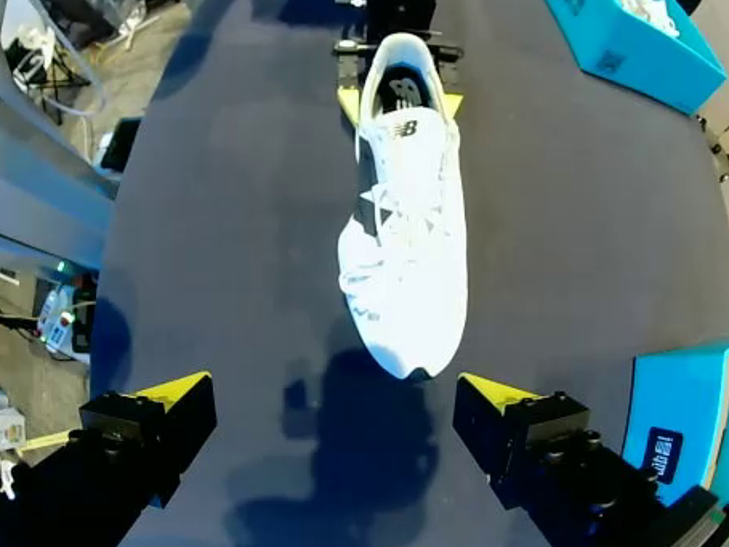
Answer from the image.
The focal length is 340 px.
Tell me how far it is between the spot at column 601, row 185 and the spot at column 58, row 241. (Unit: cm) 95.2 centimeters
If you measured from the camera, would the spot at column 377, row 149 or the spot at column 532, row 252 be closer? The spot at column 377, row 149
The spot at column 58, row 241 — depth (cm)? 49.0 centimeters
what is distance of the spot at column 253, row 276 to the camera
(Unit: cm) 32.0 centimeters
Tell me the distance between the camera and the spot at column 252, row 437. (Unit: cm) 29.0 centimeters
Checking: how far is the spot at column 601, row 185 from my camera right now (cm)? 33.3 centimeters
